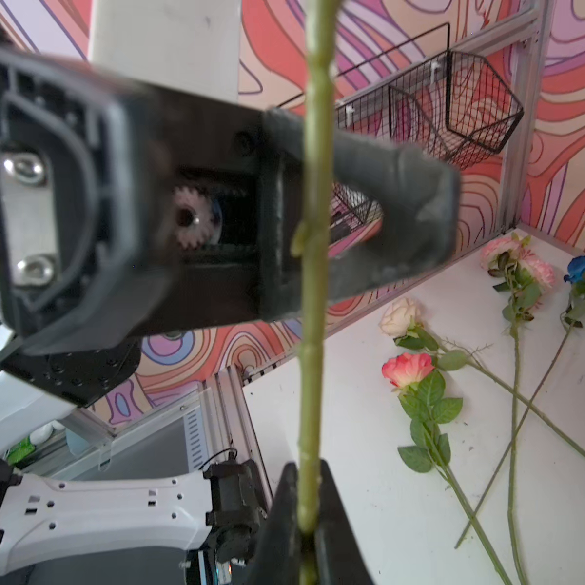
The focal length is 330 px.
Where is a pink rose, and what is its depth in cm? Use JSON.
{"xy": [405, 368], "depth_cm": 53.6}
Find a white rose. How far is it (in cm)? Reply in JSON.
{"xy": [402, 313], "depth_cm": 61.1}
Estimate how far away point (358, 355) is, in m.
0.64
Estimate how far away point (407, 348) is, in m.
0.62
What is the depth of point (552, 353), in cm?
53.7
